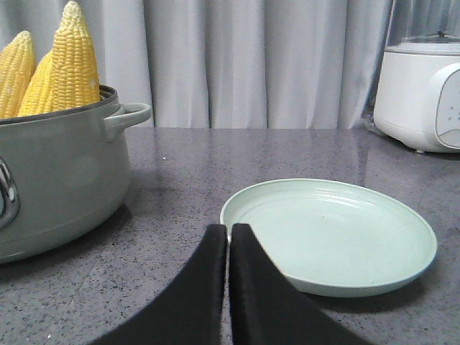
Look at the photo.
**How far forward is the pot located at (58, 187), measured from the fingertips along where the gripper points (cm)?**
17.8 centimetres

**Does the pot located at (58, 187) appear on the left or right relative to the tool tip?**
left

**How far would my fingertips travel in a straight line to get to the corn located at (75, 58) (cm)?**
32.4 centimetres

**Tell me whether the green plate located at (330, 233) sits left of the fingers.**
nope

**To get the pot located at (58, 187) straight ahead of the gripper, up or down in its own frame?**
down

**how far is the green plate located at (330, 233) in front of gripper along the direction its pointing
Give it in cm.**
21.2 centimetres

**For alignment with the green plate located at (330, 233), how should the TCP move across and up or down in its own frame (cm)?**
10.4 centimetres to the right, then 12.8 centimetres down

